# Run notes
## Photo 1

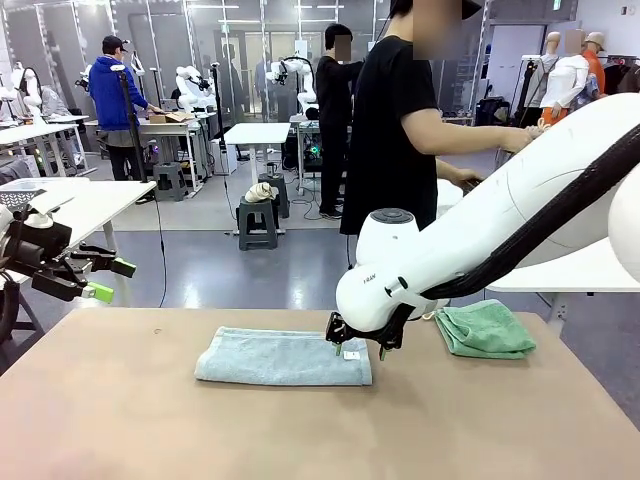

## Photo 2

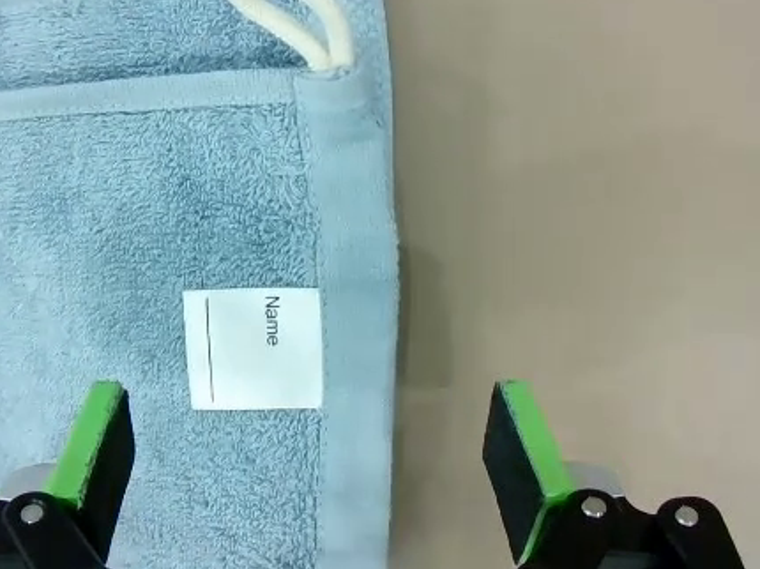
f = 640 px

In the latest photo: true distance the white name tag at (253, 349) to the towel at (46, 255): 2.4 inches.
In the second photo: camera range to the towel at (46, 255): 6.6 inches.
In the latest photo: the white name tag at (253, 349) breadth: 1.4 inches.
